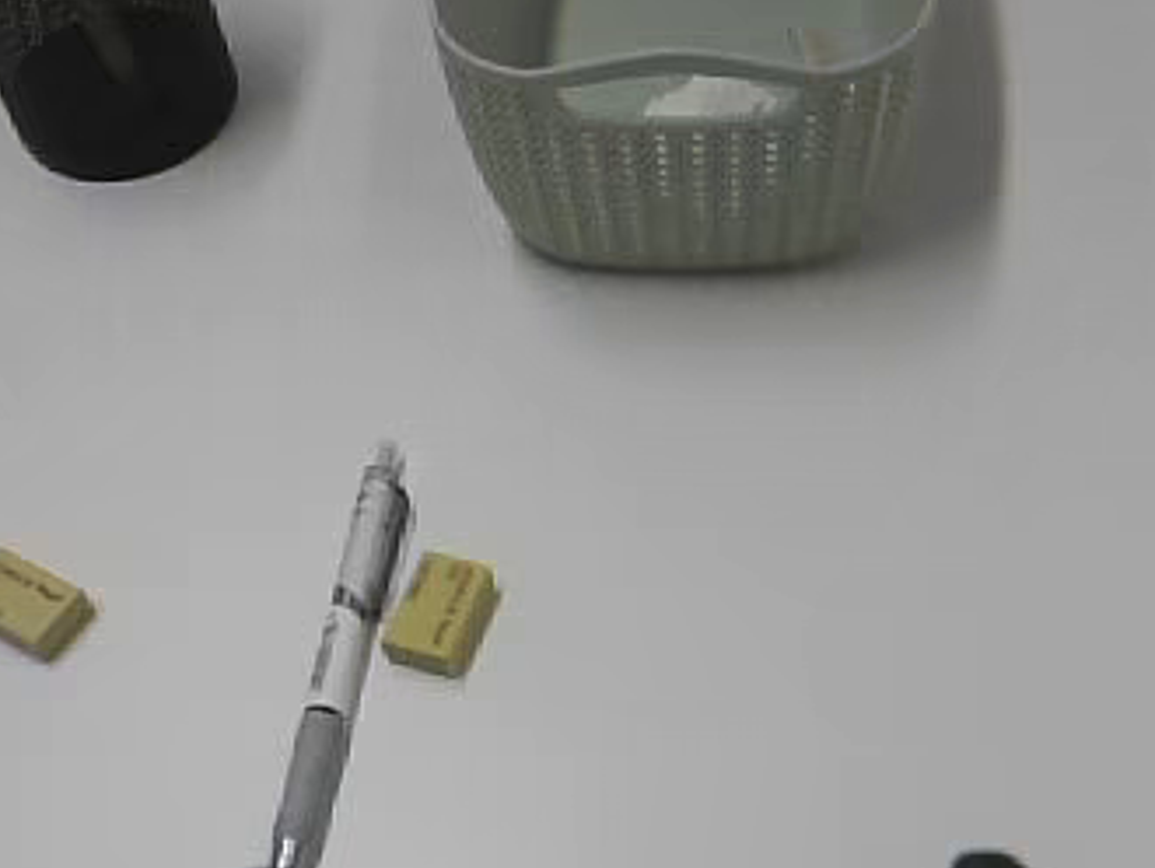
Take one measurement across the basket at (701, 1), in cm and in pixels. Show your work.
Actual size: about 12.9 cm
Edges: (446, 64), (915, 64)
Apparent size = 915 - 446 = 469 px
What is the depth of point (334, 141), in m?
0.579
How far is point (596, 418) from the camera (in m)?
0.514
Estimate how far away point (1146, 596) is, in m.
0.472
